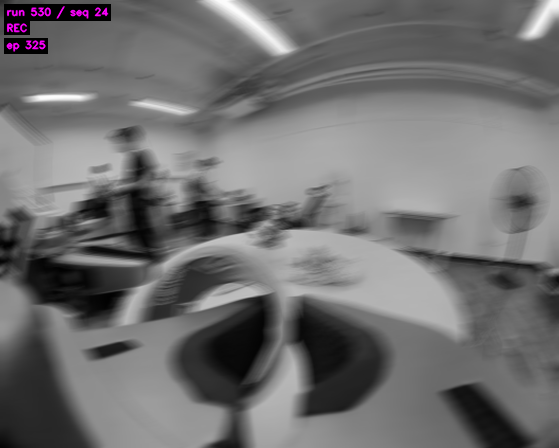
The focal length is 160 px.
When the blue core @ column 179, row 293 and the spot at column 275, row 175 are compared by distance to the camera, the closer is the blue core @ column 179, row 293.
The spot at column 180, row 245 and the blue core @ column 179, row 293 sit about 3.38 m from each other.
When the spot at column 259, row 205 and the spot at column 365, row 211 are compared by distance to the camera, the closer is the spot at column 365, row 211.
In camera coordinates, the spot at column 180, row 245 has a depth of 2.89 m.
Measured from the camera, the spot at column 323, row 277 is 0.41 m away.
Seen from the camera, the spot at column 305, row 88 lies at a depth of 2.27 m.
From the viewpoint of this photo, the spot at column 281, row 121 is 3.15 m away.
